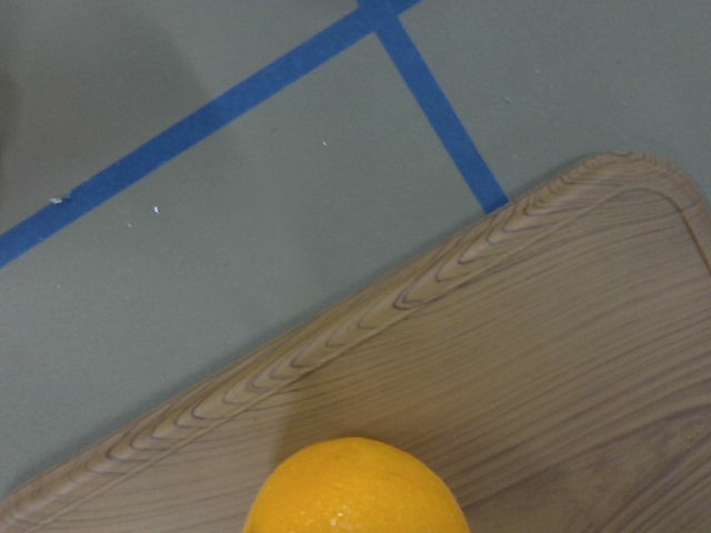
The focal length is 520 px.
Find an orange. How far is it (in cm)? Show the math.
Position in the image: (351, 483)
Edges: (263, 485), (444, 485)
Size in the image = 444 - 263 = 181 px
Physical size ≈ 5.3 cm
Depth = focal length * physical size / size in the image = 520 * 5.3 / 181 = 15.2 cm
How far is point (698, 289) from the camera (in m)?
0.18
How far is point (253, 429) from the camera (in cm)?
18.2
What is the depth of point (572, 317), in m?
0.18
